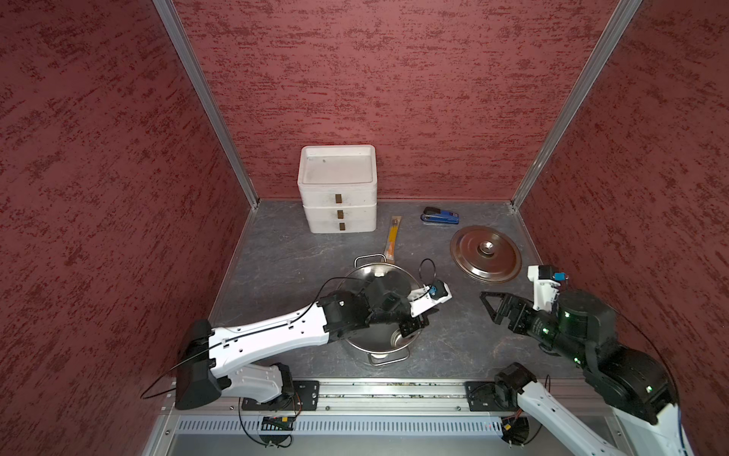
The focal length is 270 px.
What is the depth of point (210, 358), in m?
0.403
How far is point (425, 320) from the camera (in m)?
0.569
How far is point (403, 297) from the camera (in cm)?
49.0
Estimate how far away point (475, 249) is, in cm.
106.7
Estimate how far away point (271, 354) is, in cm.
45.5
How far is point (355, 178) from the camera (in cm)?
96.3
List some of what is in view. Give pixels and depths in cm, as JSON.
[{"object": "steel pot lid", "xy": [486, 254], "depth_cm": 103.8}, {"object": "blue black stapler", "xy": [432, 214], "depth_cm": 118.6}, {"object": "white three-drawer storage box", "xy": [337, 185], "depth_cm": 93.1}]
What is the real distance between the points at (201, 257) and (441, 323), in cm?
80.8
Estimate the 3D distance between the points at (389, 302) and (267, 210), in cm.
88.2
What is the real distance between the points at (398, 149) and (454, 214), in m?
0.349
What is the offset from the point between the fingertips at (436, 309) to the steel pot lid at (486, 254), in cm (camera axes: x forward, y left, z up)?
38.4, -27.6, 9.1
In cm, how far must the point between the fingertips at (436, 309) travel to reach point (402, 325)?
10.4
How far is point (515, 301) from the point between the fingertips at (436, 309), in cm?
17.9
